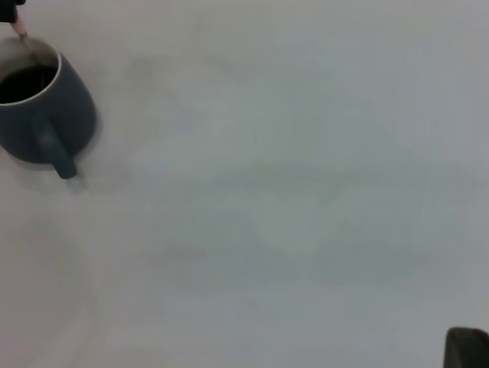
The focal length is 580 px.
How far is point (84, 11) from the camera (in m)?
0.65
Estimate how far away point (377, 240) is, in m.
0.52
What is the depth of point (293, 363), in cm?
46.2
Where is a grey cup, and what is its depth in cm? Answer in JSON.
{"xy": [41, 109], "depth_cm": 48.8}
